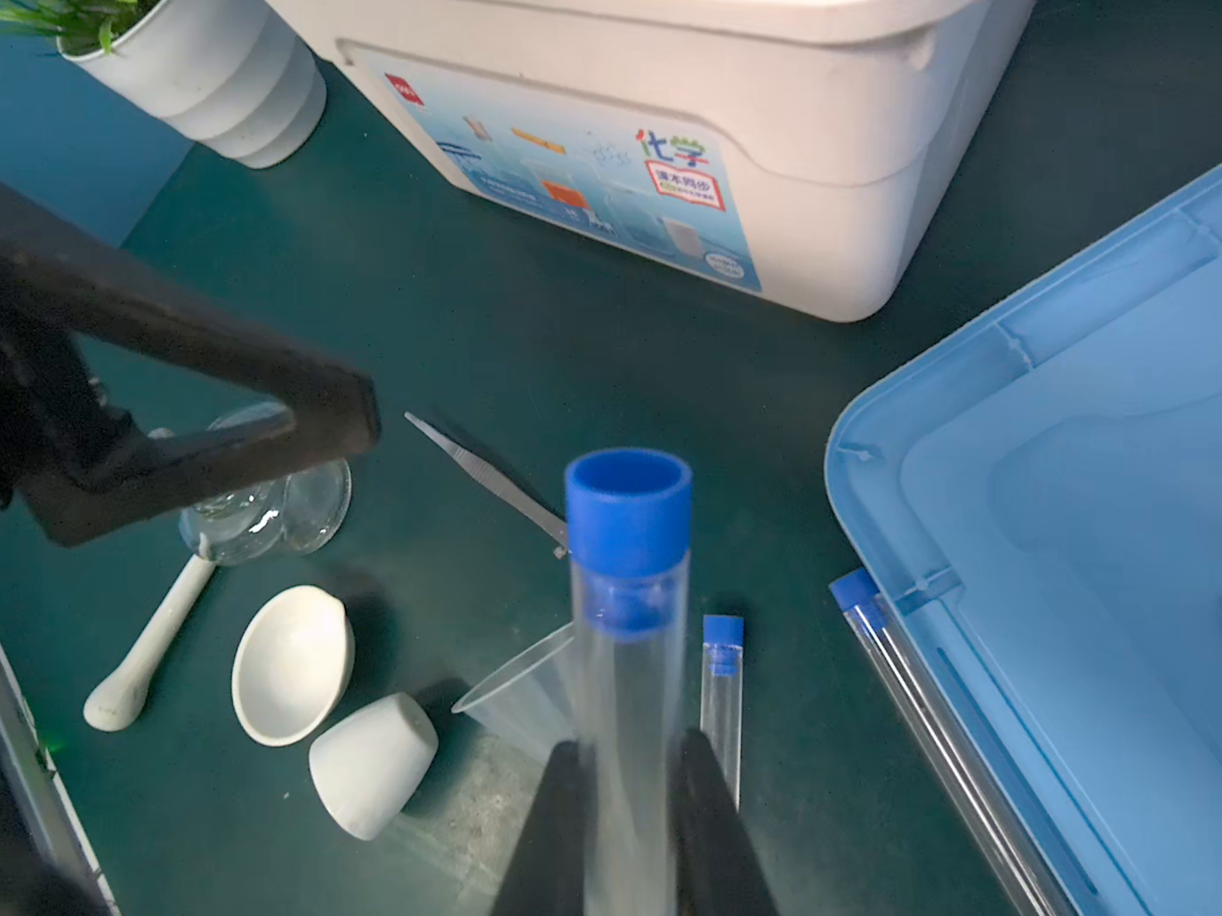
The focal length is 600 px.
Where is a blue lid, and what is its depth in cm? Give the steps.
Position in the image: (631, 530)
Edges: (566, 513), (689, 513)
Apparent size = 689 − 566 = 123 px
Actual size ≈ 1.5 cm
Distance from the camera = focal length × actual size ÷ apparent size = 600 × 1.5 ÷ 123 = 7.3 cm
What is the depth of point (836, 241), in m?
0.203
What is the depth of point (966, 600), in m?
0.212
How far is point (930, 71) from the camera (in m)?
0.136
